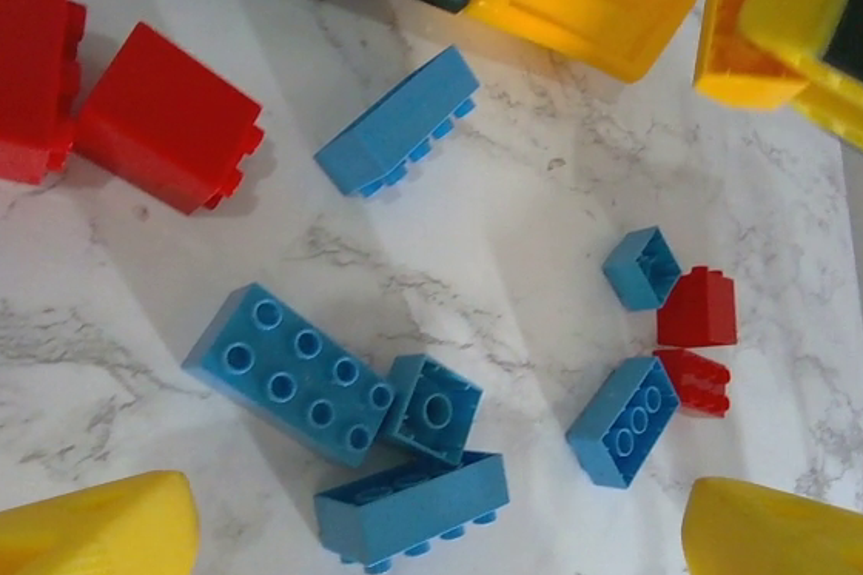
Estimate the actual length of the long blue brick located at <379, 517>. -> 0.068 m end to end.
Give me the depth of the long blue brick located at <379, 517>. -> The long blue brick located at <379, 517> sits about 0.191 m away.
